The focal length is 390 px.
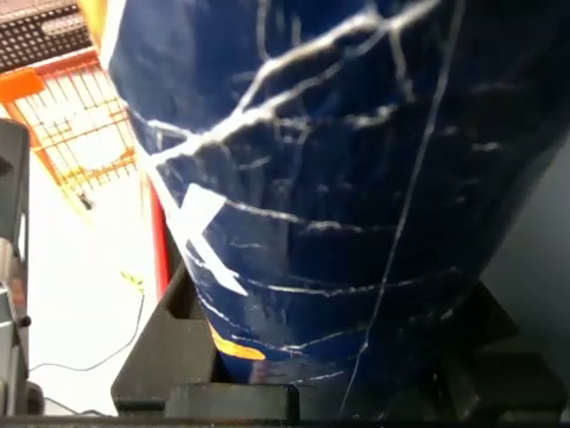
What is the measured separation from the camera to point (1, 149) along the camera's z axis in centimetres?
45.5

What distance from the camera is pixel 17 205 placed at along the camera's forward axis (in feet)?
1.350

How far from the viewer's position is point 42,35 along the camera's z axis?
574mm

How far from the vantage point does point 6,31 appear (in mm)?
552

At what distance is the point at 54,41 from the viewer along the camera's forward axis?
58.9 cm

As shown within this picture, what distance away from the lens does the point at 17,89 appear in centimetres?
61.6

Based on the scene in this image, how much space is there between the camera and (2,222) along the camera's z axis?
392mm
